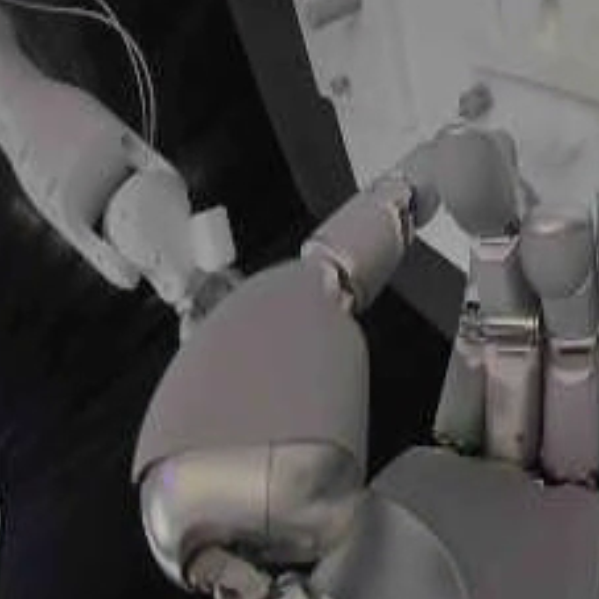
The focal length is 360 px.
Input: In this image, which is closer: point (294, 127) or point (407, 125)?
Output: point (407, 125)
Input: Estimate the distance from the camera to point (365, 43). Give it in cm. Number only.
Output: 22.9
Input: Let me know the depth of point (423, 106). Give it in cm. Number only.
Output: 22.4
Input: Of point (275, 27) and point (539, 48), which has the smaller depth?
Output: point (539, 48)
